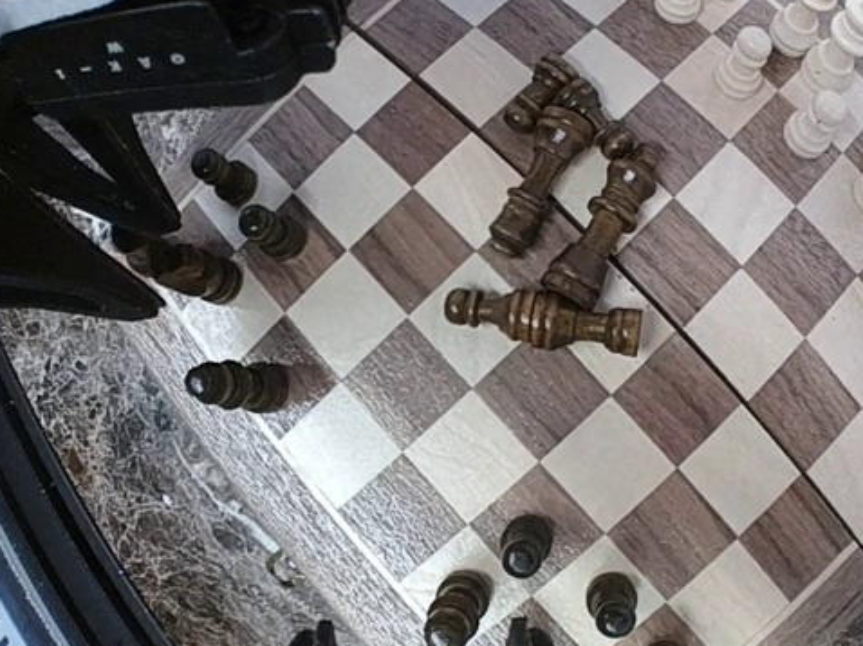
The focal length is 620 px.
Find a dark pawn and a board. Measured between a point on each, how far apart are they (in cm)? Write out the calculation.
Dark pawn: pixel (224, 385), depth ≈ 17.0 cm
Board: pixel (737, 466), depth ≈ 16.9 cm
Gap across the image ≈ 15.4 cm
Depth gap = 17.0 − 16.9 = 0.1 cm
Distance = √(gap across the image² + depth gap²) = √(15.4² + 0.1²) = 15.4 cm
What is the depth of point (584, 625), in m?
0.175
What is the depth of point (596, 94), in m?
0.177
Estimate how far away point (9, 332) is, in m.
0.267
